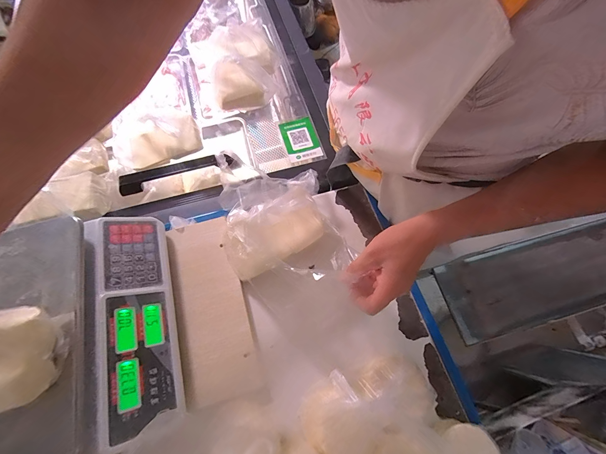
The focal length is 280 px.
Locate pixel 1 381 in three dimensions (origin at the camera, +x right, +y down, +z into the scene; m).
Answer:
(-0.303, 0.155, 0.282)

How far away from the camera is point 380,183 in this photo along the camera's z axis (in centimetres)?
47.3

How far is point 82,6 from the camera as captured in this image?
0.22 meters

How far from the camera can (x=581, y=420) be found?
60.9 centimetres

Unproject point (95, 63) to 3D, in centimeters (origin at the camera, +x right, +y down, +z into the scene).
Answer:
(-18.0, -14.2, 24.3)

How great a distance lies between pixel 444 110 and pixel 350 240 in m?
0.33

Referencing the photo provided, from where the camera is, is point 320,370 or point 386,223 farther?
point 386,223

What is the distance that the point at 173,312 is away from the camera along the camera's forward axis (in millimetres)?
443

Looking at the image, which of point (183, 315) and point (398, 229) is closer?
point (398, 229)

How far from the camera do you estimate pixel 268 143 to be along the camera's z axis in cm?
108.2

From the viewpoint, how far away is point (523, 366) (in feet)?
3.62

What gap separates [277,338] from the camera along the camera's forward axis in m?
0.46

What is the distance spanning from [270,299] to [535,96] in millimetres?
419

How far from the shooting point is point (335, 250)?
513mm

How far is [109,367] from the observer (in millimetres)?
362

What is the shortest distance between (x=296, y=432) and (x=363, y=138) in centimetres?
41.4

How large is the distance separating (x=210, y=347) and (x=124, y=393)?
0.392ft

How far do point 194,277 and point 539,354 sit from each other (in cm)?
136.0

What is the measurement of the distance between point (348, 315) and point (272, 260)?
0.16m

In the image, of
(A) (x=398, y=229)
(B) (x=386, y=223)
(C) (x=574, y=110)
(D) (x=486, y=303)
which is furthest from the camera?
(D) (x=486, y=303)

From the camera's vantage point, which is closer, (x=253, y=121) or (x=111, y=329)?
(x=111, y=329)

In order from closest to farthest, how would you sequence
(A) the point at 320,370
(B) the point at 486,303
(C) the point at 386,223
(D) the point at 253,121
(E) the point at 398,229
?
1. (E) the point at 398,229
2. (A) the point at 320,370
3. (C) the point at 386,223
4. (B) the point at 486,303
5. (D) the point at 253,121

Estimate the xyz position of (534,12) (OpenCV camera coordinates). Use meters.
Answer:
(0.134, -0.125, 0.163)
